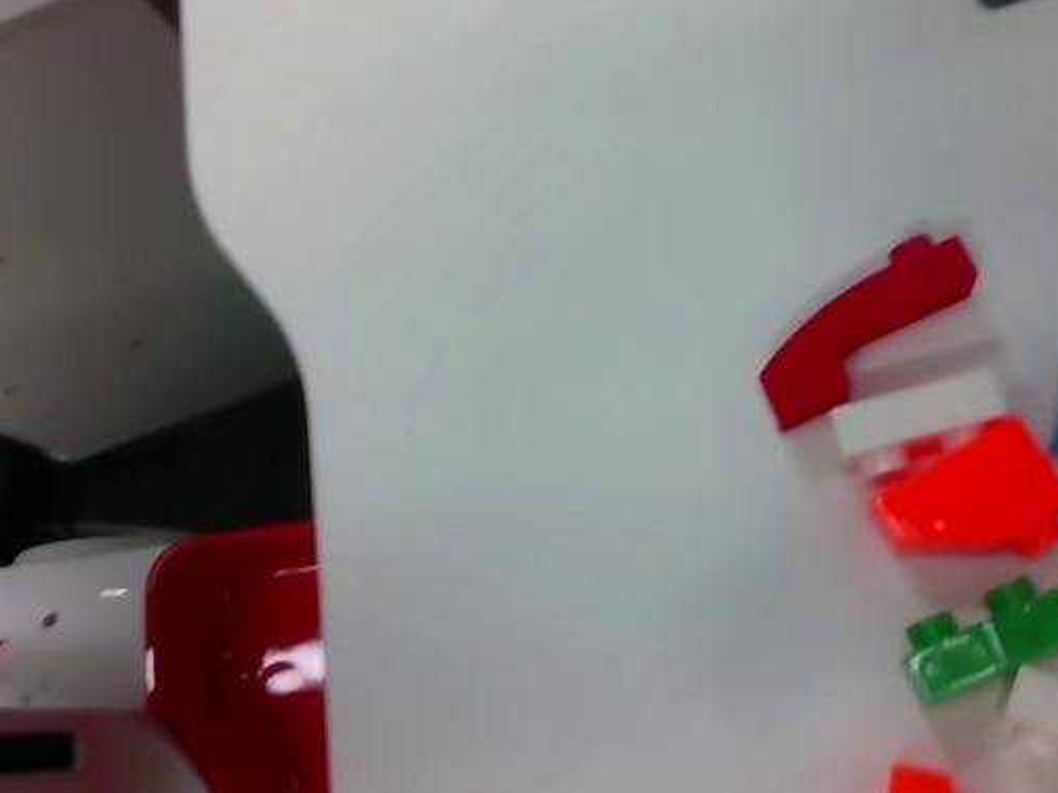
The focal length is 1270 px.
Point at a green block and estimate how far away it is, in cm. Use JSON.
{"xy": [949, 661], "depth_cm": 23.2}
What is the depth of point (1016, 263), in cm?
26.0
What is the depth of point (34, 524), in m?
1.058
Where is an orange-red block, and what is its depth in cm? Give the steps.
Position in the image: (995, 495)
Endpoints: (912, 552), (1051, 465)
Size in the image = √((1051 − 912)² + (552 − 465)²) = 164 px
Real size ≈ 3.0 cm
Depth = focal length × real size / size in the image = 1270 × 3.0 / 164 = 23.2 cm
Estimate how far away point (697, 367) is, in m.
0.265
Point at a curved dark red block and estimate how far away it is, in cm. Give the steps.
Position in the image: (926, 274)
Endpoints: (772, 407), (962, 244)
Size in the image = √((962 − 772)² + (407 − 244)²) = 250 px
Real size ≈ 4.9 cm
Depth = focal length × real size / size in the image = 1270 × 4.9 / 250 = 24.9 cm
